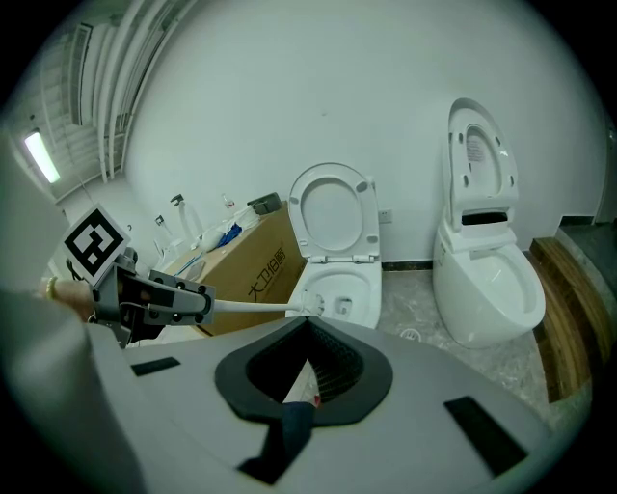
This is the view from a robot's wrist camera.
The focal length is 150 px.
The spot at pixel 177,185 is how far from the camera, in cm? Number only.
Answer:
120.5
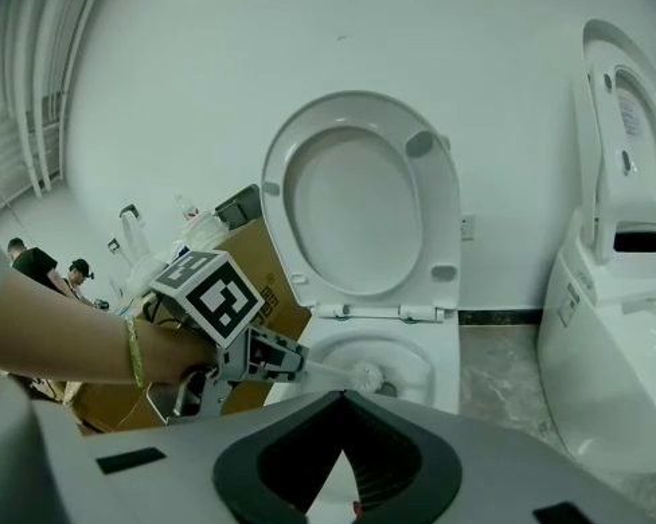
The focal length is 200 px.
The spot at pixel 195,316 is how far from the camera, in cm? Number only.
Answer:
14.4
